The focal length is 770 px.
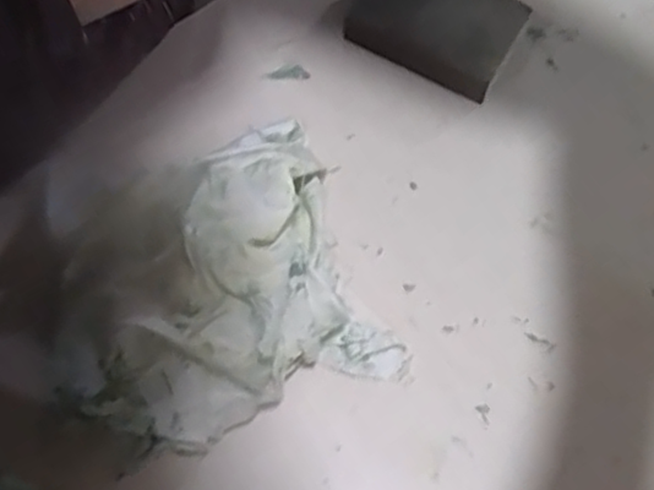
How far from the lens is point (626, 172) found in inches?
18.26

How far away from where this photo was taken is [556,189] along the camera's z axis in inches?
18.01

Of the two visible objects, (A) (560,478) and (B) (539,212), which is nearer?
(A) (560,478)

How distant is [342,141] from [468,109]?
84 millimetres

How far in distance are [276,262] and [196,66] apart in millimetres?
185

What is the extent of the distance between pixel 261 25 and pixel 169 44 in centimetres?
6.0

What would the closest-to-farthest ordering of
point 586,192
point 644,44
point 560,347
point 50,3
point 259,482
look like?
point 50,3, point 259,482, point 560,347, point 586,192, point 644,44

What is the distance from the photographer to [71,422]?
1.186 ft

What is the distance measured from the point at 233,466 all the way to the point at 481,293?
15.9 centimetres

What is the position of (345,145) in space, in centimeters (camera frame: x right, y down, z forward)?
(1.1, -6.0, 45.7)

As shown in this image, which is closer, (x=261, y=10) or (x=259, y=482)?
(x=259, y=482)

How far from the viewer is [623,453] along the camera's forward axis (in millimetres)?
387

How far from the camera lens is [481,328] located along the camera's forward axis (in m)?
0.409

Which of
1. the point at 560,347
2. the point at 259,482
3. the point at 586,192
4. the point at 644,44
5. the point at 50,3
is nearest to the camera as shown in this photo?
the point at 50,3

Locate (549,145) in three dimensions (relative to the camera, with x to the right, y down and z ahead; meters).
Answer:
(0.137, -0.061, 0.473)

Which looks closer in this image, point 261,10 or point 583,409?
point 583,409

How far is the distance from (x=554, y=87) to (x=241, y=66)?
0.658ft

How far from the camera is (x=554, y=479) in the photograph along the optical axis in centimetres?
37.9

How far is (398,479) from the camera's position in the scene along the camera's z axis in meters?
0.370

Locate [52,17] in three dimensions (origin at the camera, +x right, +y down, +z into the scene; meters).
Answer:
(-0.091, -0.075, 0.250)

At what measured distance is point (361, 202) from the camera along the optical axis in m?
0.441

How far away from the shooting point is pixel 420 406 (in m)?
0.390

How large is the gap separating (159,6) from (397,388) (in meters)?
0.257
